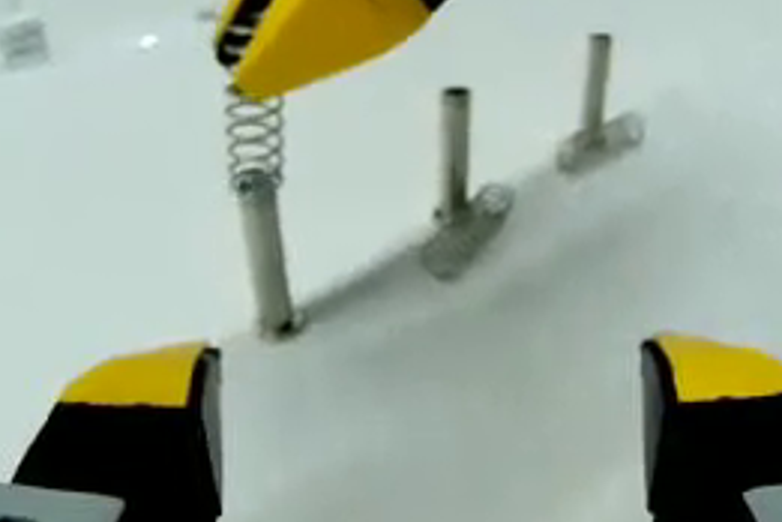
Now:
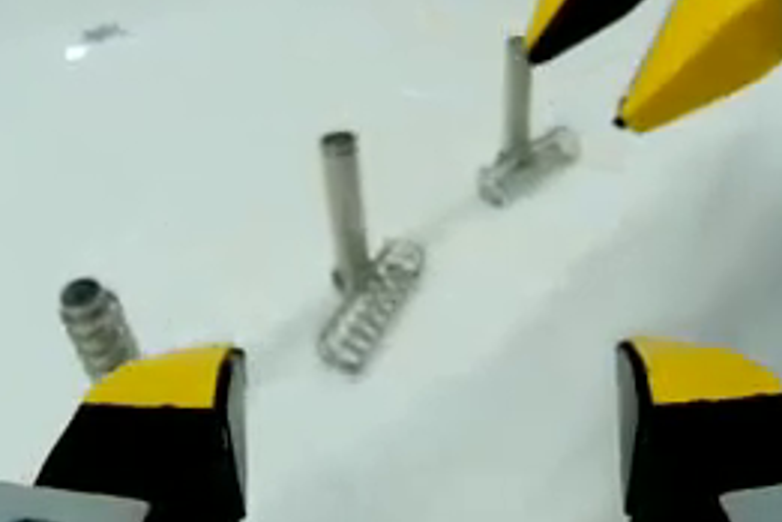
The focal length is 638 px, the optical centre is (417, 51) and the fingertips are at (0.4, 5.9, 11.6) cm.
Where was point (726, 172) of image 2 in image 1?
[773, 169]
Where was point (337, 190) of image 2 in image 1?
[450, 136]
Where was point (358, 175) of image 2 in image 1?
[468, 126]
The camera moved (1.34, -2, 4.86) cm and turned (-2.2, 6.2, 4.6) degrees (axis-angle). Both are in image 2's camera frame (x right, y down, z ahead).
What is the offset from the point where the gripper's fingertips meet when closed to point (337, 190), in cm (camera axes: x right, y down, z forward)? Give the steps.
Same point in image 1: (450, 136)
Lens distortion: small
Without the rotation = (450, 136) rotated by (2.2, -6.2, -4.6) degrees = (387, 111)
Shift in y = 111 - 190 = -79 px
Pixels from centre = 111 - 51 = 60 px
Depth = (focal length × move down - pixels from centre × move ahead) / shift = (638 × (-2) - 60 × 4.86) / (-79) = (-1276 - 291.6) / (-79) = -1567.6 / (-79) = 19.8 cm
Right of the camera = (x - centre x) × depth / focal length = (337 - 417) × 19.8 / 638 = -2.5 cm
Down from the camera = (y - centre y) × depth / focal length = (190 - 51) × 19.8 / 638 = 4.3 cm
Offset = (right, down, depth) - fingertips = (-2.5, 4.3, 19.8) - (0.4, 5.9, 11.6) = (-2.9, -1.6, 8.2) cm
Between the fingers? no
